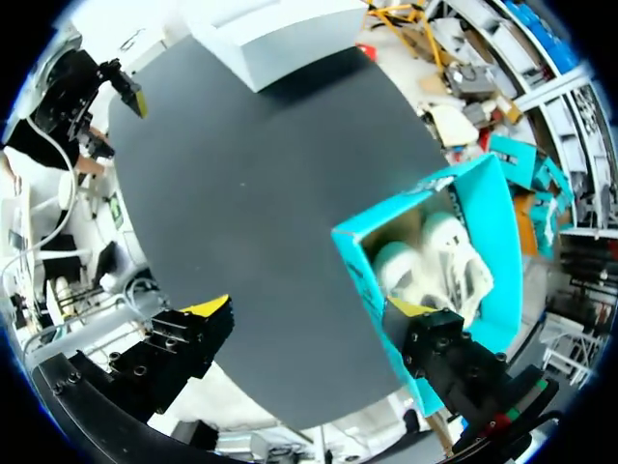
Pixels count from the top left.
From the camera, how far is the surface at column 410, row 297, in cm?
I'd estimate 28.3 cm.
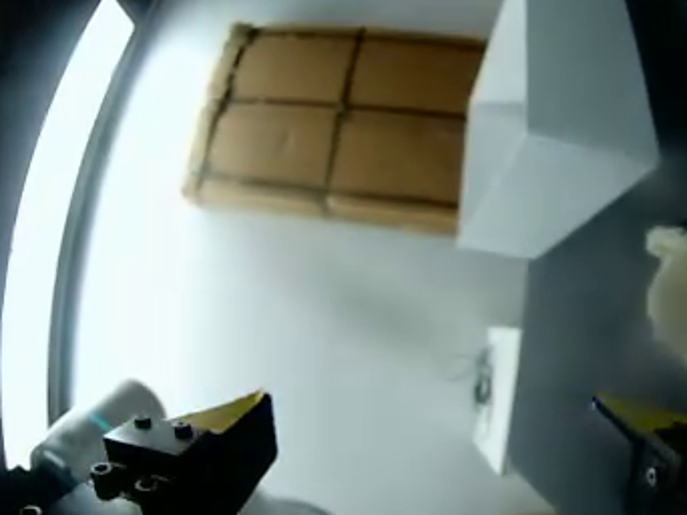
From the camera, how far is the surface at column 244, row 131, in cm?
I'd estimate 161.3 cm.
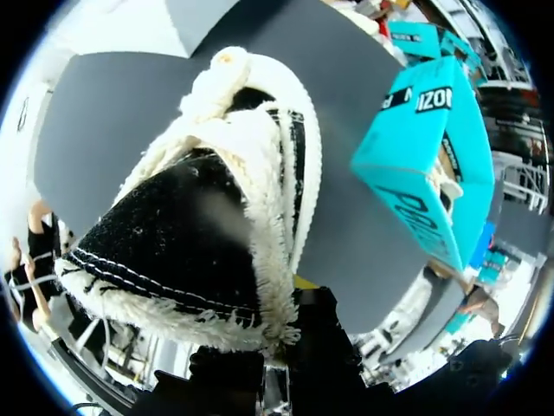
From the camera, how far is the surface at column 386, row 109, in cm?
I'd estimate 24.7 cm.
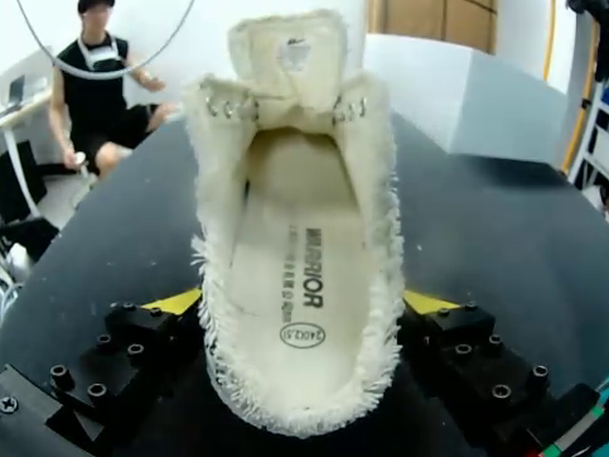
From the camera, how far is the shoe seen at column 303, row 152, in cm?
I'd estimate 17.3 cm.
